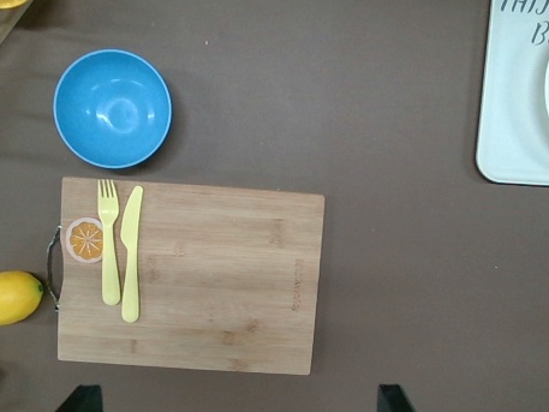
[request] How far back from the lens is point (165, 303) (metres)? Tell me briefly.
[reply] Along the camera's viewing axis, point (165, 303) is 0.588 m out.
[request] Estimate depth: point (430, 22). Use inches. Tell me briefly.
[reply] Looking through the camera, point (430, 22) is about 23.3 in away.
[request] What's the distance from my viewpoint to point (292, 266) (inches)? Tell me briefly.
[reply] From the lens, point (292, 266) is about 23.3 in away.
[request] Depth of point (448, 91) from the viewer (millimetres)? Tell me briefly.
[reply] The range from the camera to point (448, 91) is 598 mm.
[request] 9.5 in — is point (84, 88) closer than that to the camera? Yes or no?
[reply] no
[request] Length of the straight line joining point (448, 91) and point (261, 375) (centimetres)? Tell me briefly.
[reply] A straight line from point (448, 91) to point (261, 375) would be 44.1 cm long.
